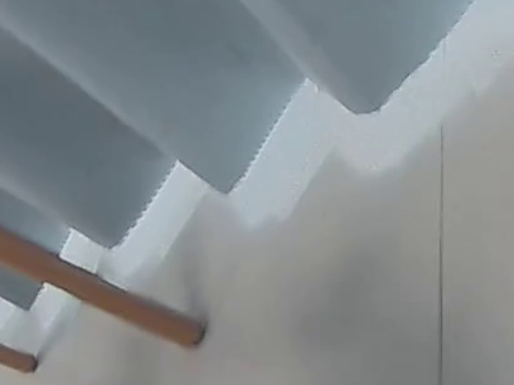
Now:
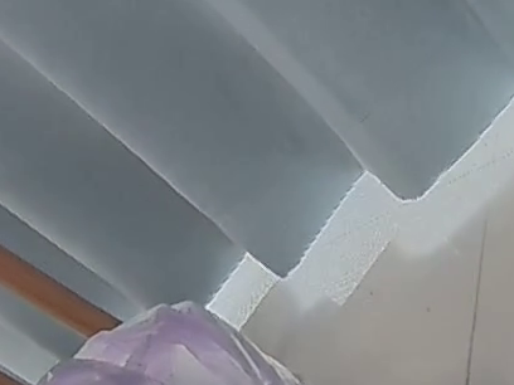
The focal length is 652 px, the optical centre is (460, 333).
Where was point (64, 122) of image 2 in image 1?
out of view
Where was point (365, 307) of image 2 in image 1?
[319, 225]
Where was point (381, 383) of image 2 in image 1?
[347, 305]
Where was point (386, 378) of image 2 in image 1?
[352, 300]
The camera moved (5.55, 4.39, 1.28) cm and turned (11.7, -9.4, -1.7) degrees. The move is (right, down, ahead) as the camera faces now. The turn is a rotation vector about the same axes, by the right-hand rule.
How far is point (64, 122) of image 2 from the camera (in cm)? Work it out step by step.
Match in image 1: out of view, so can't triangulate
Depth ≈ 59.5 cm
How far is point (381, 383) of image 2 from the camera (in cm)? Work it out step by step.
Match in image 1: (347, 305)
Lens distortion: small
Corrected for the turn = (347, 305) rotated by (-11.7, 9.4, 1.7) degrees = (454, 437)
Disparity in x = 454 - 381 = 73 px
Pixels from centre = 454 - 460 = -6 px
Depth = (focal length · move right - pixels from centre · move ahead) / disparity = (652 · 5.55 - (-6) · 1.28) / 73 = (3618.6 - (-7.68)) / 73 = 3626.28 / 73 = 49.7 cm
